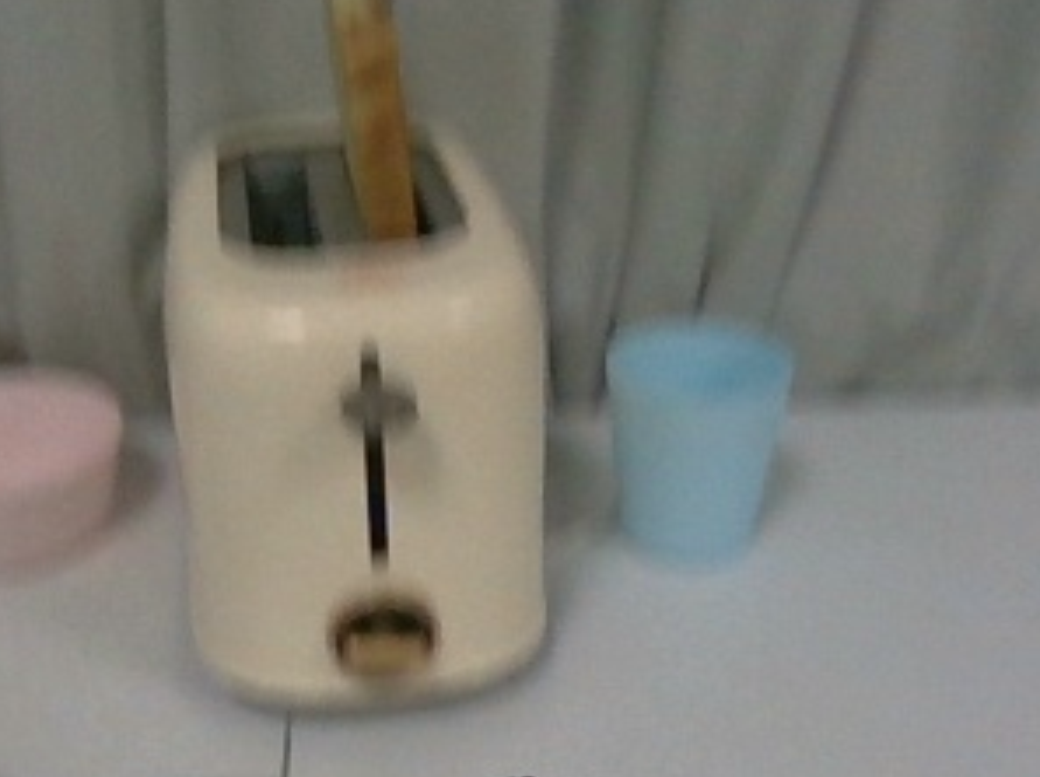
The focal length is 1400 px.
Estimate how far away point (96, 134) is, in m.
0.600
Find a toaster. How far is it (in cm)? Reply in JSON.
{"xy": [358, 393], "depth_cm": 42.9}
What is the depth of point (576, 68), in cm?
60.2
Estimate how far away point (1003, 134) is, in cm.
62.5
